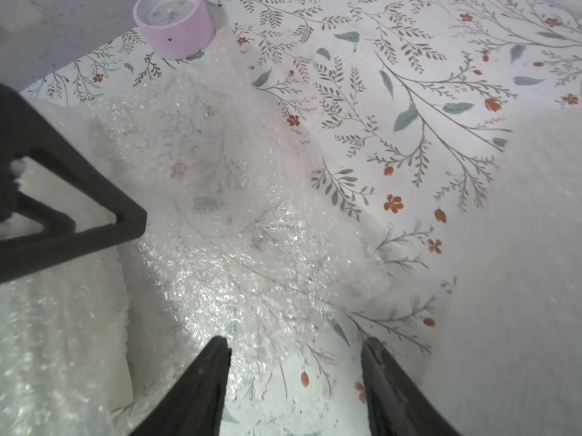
Tell me: the spot at (283, 360) or the spot at (374, 34), which is nearer the camera?
spot at (283, 360)
How far does the camera sit from the spot at (443, 25), in meters?
0.288
Tell me the distance from the viewpoint to the spot at (273, 38). [meters]
0.301
Checking: how far is the spot at (171, 194) from my camera right now, in meters?
0.237
Tell me which of the spot at (371, 322) and the spot at (303, 40) is more distant from the lens.
spot at (303, 40)
What's the distance between the spot at (273, 38) and the spot at (443, 25), in meters?
0.206
Estimate the distance that separates the spot at (374, 34) and the spot at (371, 322). [meters]
0.303
